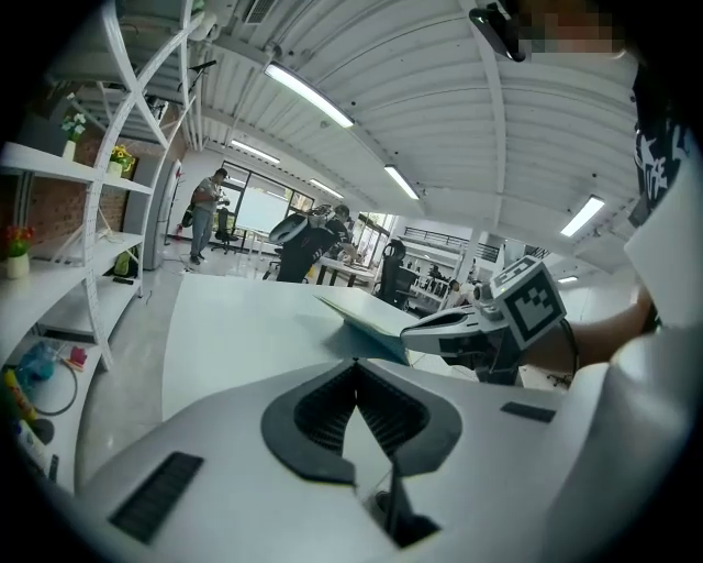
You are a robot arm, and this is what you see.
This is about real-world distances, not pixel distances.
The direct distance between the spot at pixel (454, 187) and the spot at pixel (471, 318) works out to 367 centimeters.
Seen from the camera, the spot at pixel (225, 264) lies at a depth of 291 centimeters.
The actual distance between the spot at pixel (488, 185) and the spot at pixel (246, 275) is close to 466 centimeters.
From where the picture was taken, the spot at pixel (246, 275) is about 279 centimeters away.
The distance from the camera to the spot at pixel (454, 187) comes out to 274 centimeters.
